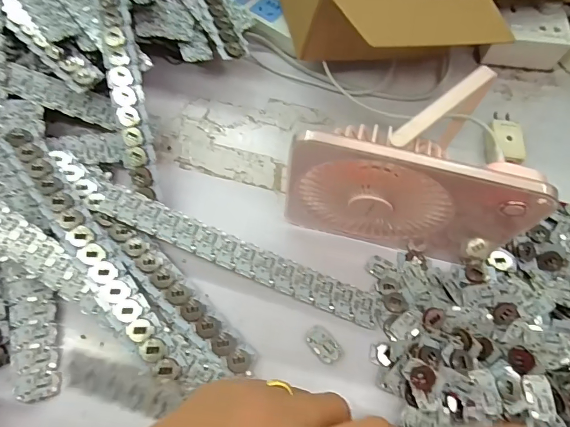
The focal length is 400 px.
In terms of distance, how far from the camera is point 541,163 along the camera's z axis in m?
0.411

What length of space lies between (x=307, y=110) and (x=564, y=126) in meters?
0.288

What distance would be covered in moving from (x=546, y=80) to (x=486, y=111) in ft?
0.352

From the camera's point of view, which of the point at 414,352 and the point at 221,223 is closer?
the point at 414,352

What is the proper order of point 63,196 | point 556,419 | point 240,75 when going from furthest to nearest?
point 240,75
point 63,196
point 556,419

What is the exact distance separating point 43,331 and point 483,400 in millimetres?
338

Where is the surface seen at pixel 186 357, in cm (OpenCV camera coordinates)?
(-7.6, 11.1, 30.6)

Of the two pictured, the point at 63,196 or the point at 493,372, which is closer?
the point at 493,372

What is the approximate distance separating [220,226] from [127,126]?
0.394 feet

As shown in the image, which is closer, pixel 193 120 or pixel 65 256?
pixel 65 256

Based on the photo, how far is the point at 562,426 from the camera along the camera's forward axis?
0.917ft

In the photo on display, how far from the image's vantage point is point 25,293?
0.319 m

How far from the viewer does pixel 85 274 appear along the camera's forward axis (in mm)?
315

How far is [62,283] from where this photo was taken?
317mm

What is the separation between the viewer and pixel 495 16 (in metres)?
0.373

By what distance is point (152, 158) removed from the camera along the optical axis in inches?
14.01

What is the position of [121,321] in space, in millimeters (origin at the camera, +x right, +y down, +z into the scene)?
(-125, 82, 305)

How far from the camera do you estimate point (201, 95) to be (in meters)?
0.431

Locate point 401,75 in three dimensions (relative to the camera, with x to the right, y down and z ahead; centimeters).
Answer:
(13.5, -16.1, 45.5)

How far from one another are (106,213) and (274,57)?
252 mm

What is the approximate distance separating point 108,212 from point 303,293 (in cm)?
17.9

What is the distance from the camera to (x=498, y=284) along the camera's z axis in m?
0.330

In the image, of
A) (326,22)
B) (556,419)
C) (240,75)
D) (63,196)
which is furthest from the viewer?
(240,75)
